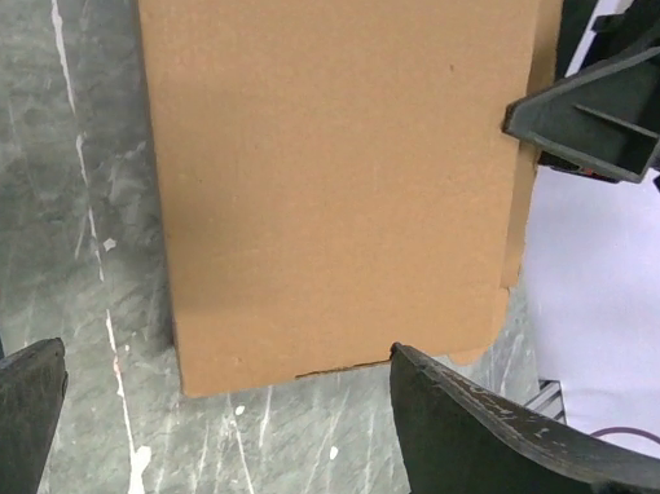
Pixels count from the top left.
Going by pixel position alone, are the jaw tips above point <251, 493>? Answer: Yes
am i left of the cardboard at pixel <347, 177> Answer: Yes
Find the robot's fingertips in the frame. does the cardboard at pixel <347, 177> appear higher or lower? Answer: Higher
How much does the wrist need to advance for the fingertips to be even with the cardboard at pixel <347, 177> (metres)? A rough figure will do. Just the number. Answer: 0.13
